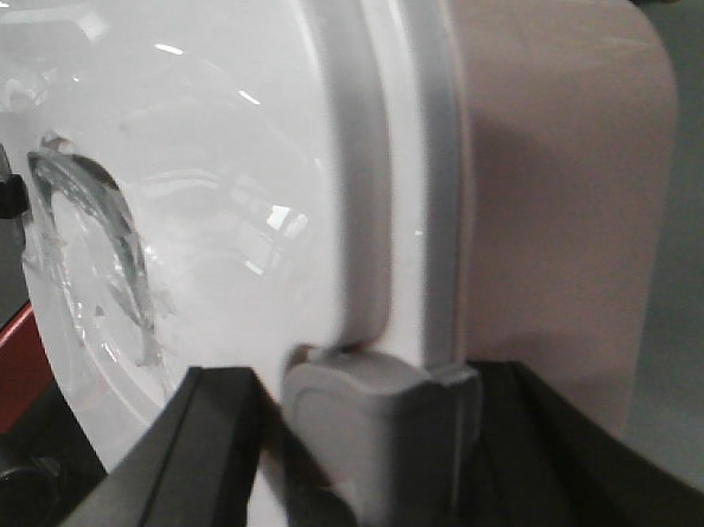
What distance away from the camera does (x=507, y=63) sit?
9.3 centimetres

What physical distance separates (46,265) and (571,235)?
0.256 metres

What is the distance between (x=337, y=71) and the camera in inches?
3.53

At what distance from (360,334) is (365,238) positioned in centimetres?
1.7

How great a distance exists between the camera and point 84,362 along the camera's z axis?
28.6 centimetres

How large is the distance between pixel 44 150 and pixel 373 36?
163 mm

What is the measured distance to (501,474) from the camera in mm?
81

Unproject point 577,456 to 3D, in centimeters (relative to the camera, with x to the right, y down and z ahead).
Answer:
(3.0, 2.6, 8.1)

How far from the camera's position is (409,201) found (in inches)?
3.70

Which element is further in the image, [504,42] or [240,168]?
[240,168]

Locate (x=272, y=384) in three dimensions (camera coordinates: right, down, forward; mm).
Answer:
(-15, 23, 111)

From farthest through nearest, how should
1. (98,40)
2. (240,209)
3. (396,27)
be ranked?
(98,40), (240,209), (396,27)

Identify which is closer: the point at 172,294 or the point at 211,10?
the point at 211,10

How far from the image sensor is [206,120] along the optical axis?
0.366ft

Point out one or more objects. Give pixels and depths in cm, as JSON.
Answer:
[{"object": "white bin", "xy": [206, 156], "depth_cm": 10.9}]

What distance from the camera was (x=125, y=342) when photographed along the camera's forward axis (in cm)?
20.7

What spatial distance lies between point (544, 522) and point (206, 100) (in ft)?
0.302

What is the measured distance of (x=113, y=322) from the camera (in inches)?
8.18
